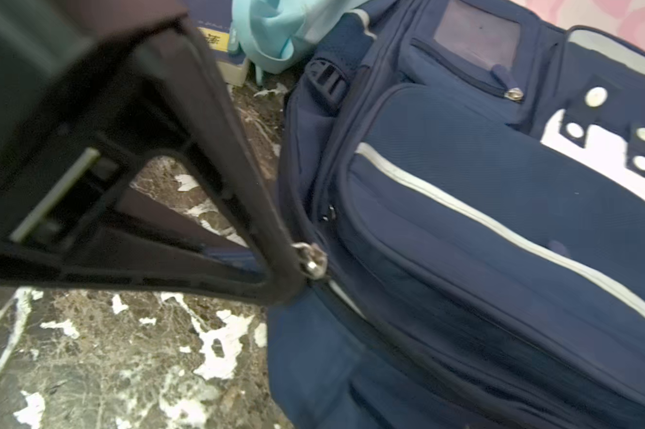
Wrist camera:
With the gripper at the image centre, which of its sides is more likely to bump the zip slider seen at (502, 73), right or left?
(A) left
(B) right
B
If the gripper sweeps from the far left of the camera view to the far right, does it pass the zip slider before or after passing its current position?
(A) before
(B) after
B
